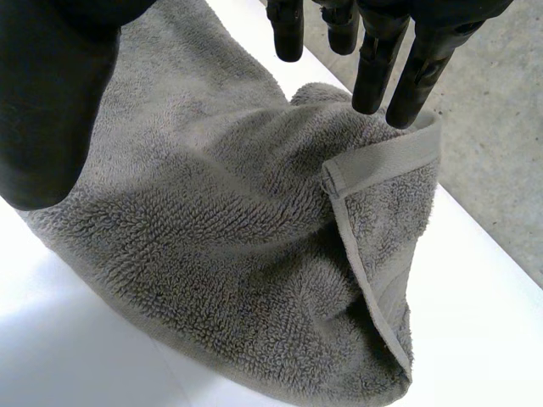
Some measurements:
1. When you look at this photo, can you tell me which of the two, the spot at (x=471, y=141) or the spot at (x=439, y=254), is positioned farther away from the camera that took it?
the spot at (x=471, y=141)
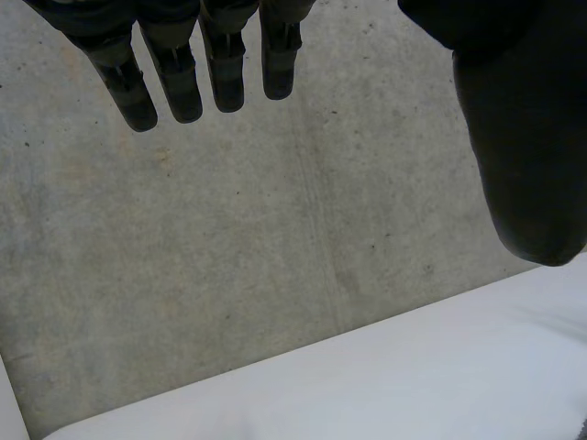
2. When you look at this photo, can you tell me which of the two, the spot at (x=130, y=406) or the spot at (x=331, y=414), is positioned farther away from the camera that took it?
the spot at (x=130, y=406)
